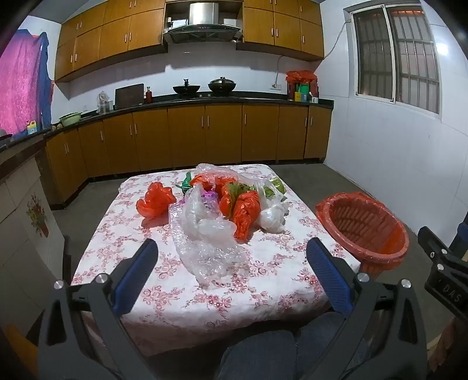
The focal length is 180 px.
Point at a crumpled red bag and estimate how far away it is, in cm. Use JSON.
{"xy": [155, 200], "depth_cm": 37.0}
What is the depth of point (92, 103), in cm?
167.3
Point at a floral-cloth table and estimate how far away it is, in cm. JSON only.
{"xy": [263, 280], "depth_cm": 26.0}
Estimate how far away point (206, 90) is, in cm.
199.2
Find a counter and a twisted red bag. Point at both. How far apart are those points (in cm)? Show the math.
Counter: pixel (205, 100), depth ≈ 158.5 cm
Twisted red bag: pixel (244, 213), depth ≈ 35.7 cm
Offset across the image ≈ 97.1 cm
Depth offset = 158.5 − 35.7 = 122.8 cm
Distance = √(offset across the image² + depth offset²) = √(97.1² + 122.8²) = 156.6 cm
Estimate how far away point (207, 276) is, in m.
0.270
